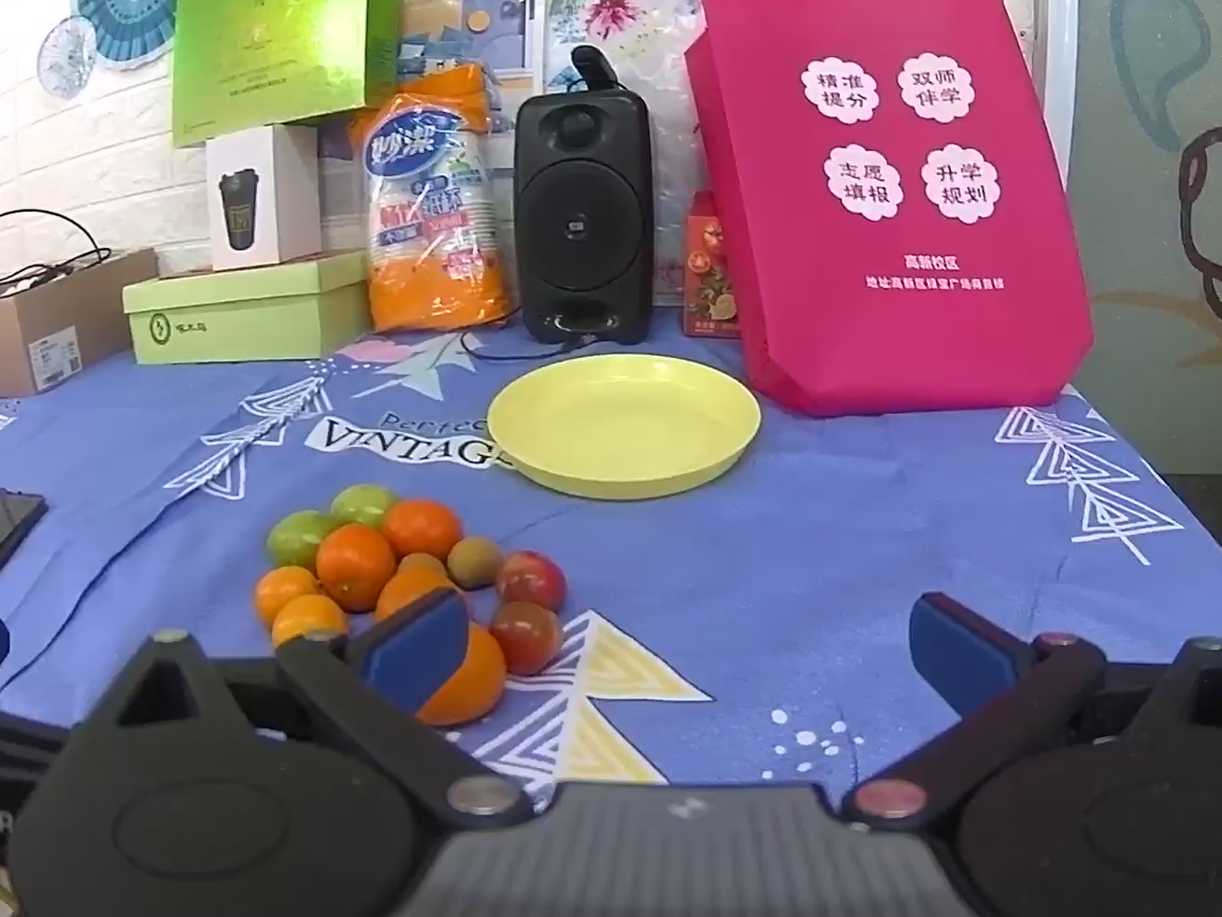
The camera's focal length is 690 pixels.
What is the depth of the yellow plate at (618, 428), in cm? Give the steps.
Physical size ≈ 17.8 cm
Edge pixels: (489, 426), (758, 426)
Apparent size = 758 - 489 = 269 px
Depth = focal length · physical size / apparent size = 690 · 17.8 / 269 = 45.7 cm
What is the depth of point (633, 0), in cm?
60.6
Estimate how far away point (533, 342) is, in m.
0.633
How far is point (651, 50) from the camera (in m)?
0.631
